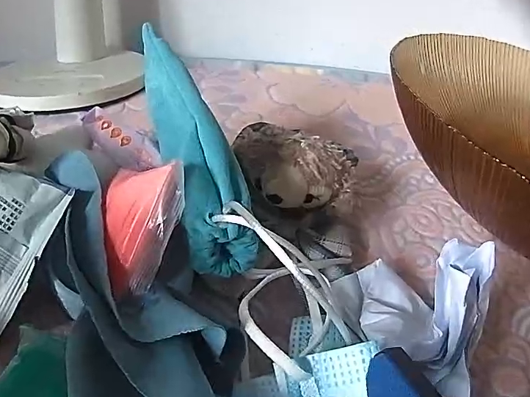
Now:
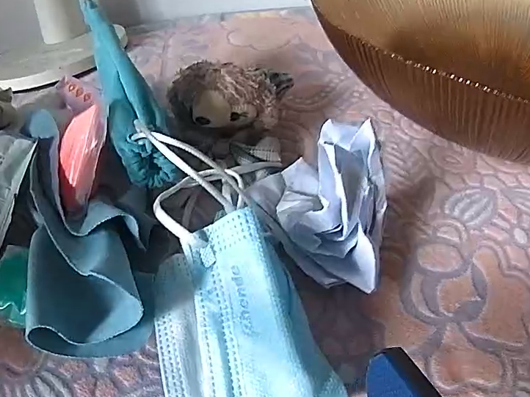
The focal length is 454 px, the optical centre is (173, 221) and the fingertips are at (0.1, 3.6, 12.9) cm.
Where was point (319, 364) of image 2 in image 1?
out of view
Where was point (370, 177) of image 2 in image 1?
[479, 304]
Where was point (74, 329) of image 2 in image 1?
out of view
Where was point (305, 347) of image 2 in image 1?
out of view
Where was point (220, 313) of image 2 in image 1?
out of view
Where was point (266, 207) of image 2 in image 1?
[344, 315]
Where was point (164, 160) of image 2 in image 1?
[243, 250]
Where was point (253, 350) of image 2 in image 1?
out of view
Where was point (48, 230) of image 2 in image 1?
[97, 325]
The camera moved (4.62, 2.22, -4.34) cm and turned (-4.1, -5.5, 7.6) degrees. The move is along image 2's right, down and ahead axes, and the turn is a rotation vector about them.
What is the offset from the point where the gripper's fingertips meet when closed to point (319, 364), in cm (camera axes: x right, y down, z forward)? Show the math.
Match in image 1: out of view, so can't triangulate
Estimated depth ≈ 14.4 cm
Right of the camera ≈ 5.0 cm
Down from the camera ≈ 4.9 cm
Offset = (right, down, depth) - fingertips = (5.0, 4.9, 14.4) - (0.1, 3.6, 12.9) = (4.9, 1.3, 1.5) cm
Between the fingers? maybe
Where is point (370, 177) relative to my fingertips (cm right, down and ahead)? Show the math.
Match in image 1: (479, 304)
Lens distortion: too large to triangulate
Estimated depth ≈ 16.6 cm
Right of the camera ≈ 7.7 cm
Down from the camera ≈ -1.8 cm
Offset = (right, down, depth) - fingertips = (7.7, -1.8, 16.6) - (0.1, 3.6, 12.9) = (7.6, -5.4, 3.7) cm
Between the fingers? no
